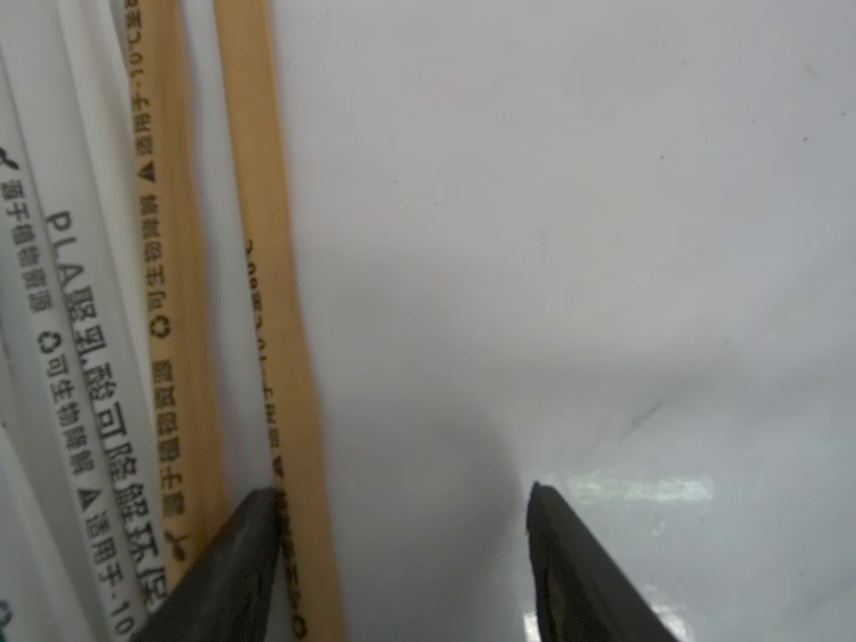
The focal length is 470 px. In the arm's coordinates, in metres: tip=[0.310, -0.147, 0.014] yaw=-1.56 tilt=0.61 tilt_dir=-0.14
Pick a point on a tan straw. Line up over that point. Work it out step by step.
Tan straw: pixel (264, 208)
Spot straight below the gripper: (405, 508)
Gap right in the picture ≈ -0.030 m
Gap up in the picture ≈ 0.059 m
Picture right, in the arm's axes = (cos(yaw), sin(yaw)) = (cos(-1.56), sin(-1.56)) = (0.011, -1.000)
Picture up, in the arm's axes = (-sin(yaw), cos(yaw)) = (1.000, 0.011)
Move = gap right × picture right + gap up × picture up = -0.030 × (0.011, -1.000) + 0.059 × (1.000, 0.011) = (0.059, 0.031) m
Target = tip + move = (0.310, -0.147) + (0.059, 0.031) = (0.369, -0.116) m
Length of the move = √(0.059² + 0.031²) = 0.067 m
Lined up before moving (within 0.02 m)? 0.067 ≥ 0.02, so no
